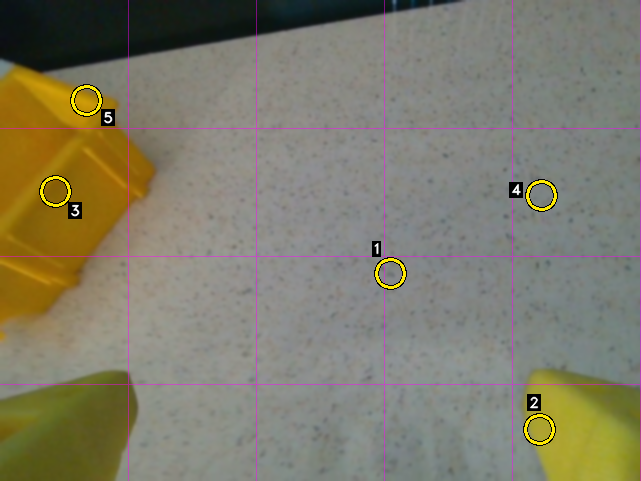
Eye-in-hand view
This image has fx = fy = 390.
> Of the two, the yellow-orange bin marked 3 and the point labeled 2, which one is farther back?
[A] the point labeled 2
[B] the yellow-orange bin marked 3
B
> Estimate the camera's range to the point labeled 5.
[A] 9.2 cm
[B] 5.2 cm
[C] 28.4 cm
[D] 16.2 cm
C
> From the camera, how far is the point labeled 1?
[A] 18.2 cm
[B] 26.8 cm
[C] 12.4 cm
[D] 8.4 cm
B
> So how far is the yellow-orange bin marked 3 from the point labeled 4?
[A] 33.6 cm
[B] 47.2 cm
A
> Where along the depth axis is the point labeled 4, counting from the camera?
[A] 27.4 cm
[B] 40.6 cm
A
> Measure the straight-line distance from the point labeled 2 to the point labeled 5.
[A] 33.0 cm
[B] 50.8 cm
A
